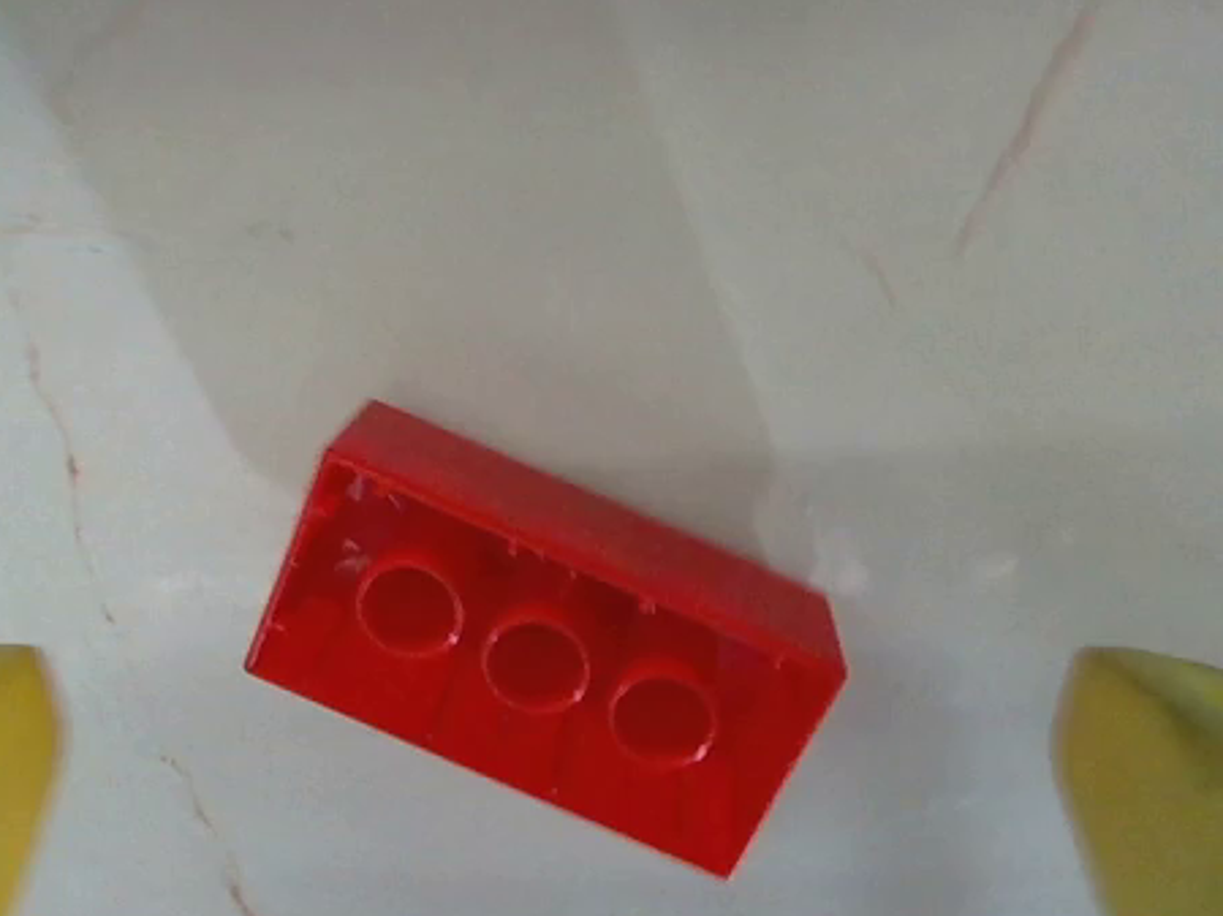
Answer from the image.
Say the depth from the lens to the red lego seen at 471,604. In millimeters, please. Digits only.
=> 131
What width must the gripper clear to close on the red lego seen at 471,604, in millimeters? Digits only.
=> 37
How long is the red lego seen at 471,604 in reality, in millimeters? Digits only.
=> 65
